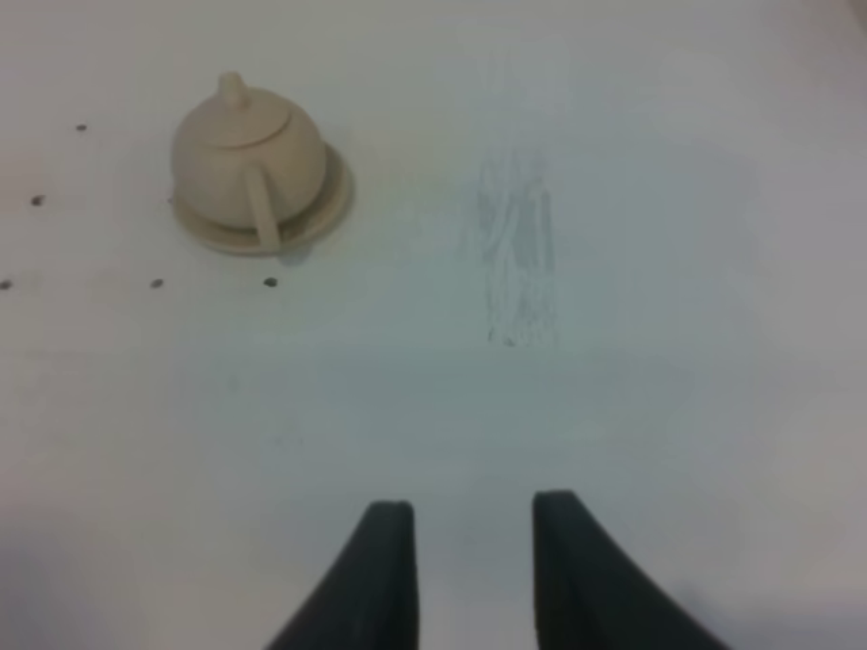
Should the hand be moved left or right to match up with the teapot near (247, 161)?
The teapot near (247, 161)? left.
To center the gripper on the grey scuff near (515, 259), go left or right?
Easy: right.
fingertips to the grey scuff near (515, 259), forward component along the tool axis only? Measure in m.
Looks like 0.359 meters.
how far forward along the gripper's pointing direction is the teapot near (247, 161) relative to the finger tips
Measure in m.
0.349 meters.
